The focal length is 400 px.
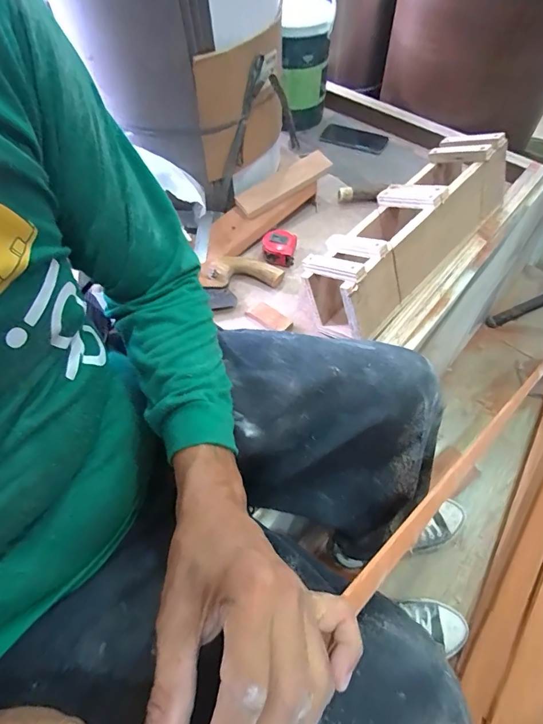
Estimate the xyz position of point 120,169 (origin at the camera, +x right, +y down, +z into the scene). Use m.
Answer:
(-0.115, -0.147, 0.303)

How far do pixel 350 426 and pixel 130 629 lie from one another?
28.1 cm

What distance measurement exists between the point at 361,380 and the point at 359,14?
105.3 cm

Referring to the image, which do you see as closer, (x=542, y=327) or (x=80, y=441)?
(x=80, y=441)

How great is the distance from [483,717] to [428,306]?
692 millimetres

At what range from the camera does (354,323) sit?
0.591 meters

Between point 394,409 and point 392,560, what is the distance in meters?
0.163

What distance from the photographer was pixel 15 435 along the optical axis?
0.875 feet

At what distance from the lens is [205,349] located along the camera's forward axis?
369mm

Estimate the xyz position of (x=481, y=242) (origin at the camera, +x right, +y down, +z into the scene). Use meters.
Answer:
(0.383, -0.218, 0.724)

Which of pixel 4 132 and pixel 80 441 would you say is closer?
pixel 4 132

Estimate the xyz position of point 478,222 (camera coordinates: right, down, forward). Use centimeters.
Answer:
(37.3, -25.1, 71.4)

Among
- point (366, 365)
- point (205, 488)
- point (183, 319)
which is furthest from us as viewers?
point (366, 365)

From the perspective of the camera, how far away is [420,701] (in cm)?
29.2

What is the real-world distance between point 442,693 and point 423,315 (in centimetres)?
49.4

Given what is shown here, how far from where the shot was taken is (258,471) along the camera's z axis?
44.2 cm

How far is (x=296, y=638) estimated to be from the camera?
0.209 meters

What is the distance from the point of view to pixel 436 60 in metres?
0.893

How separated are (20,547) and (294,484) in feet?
0.900

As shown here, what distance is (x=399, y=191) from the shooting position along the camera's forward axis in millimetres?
653

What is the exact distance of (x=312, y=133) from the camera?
97.8 cm

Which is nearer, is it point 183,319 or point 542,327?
point 183,319

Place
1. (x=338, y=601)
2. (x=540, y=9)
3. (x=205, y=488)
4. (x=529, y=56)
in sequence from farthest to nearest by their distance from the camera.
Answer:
(x=529, y=56), (x=540, y=9), (x=205, y=488), (x=338, y=601)
